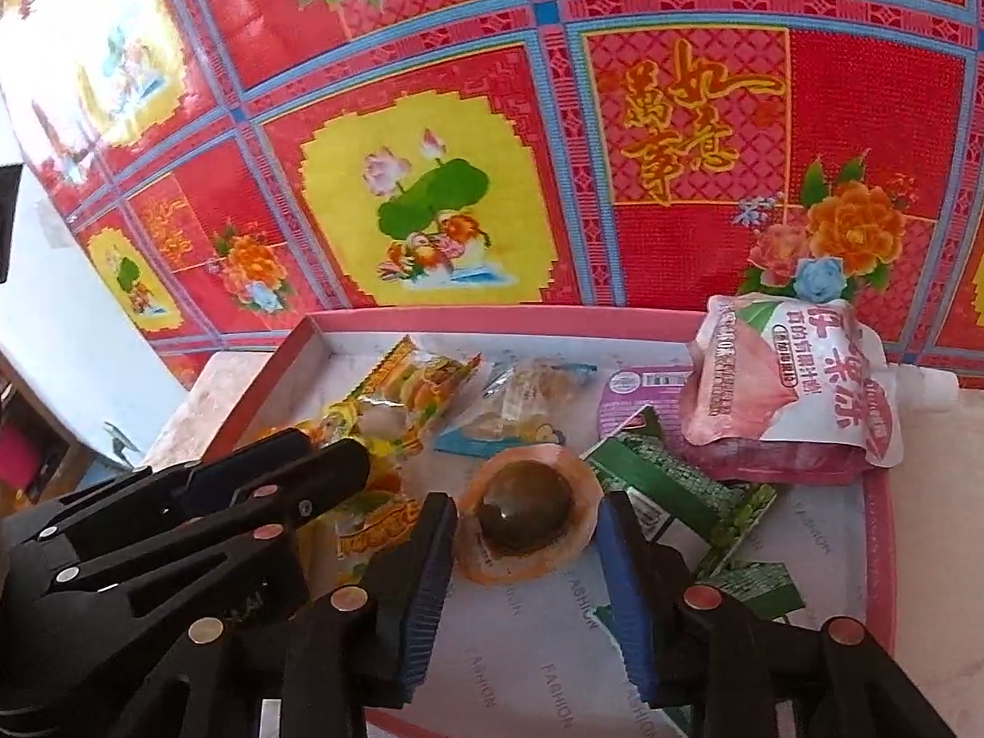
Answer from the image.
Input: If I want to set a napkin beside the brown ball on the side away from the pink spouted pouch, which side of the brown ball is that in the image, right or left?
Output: left
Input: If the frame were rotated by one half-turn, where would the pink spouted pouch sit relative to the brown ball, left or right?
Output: left
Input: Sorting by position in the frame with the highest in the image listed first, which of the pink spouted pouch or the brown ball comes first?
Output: the pink spouted pouch
